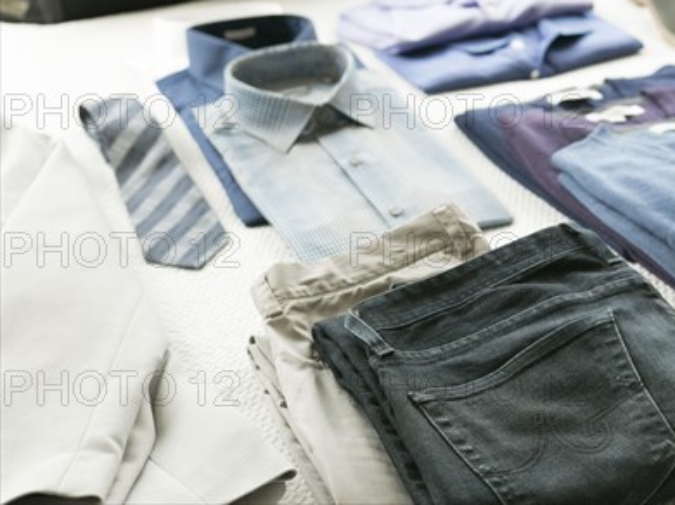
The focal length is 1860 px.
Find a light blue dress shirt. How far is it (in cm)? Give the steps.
Location: (334, 151)
Opposite edges: (220, 99), (504, 223)
Apparent size = sqrt((504 - 220)^2 + (223 - 99)^2) = 310 px
Actual size ≈ 29.3 cm
Depth = focal length * actual size / apparent size = 1860 * 29.3 / 310 = 175.8 cm
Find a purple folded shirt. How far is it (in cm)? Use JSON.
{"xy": [450, 12], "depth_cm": 204.9}
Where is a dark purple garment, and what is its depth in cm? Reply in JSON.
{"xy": [580, 125], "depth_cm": 178.4}
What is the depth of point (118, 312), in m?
1.469
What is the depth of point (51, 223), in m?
1.550
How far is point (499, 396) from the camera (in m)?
1.384
